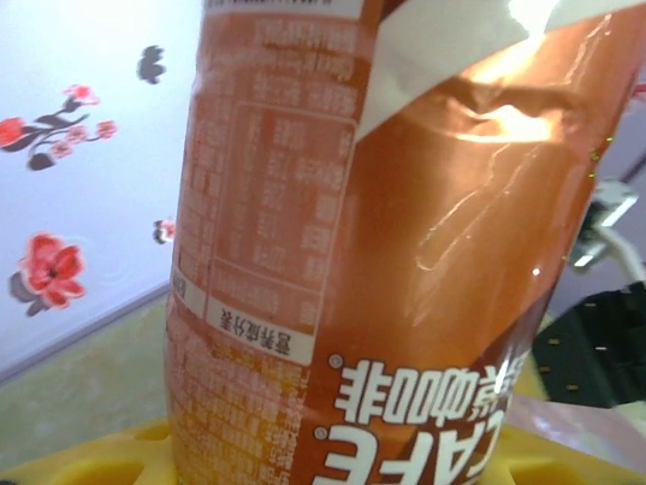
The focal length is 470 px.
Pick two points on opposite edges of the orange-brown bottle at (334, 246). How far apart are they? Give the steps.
Real span ≈ 5.0 cm
Endpoints: (178, 230), (559, 271)
Apparent span = √((559 − 178)² + (271 − 230)²) = 383 px
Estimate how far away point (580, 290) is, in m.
0.75
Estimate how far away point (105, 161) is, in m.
0.55
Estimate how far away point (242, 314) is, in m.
0.06
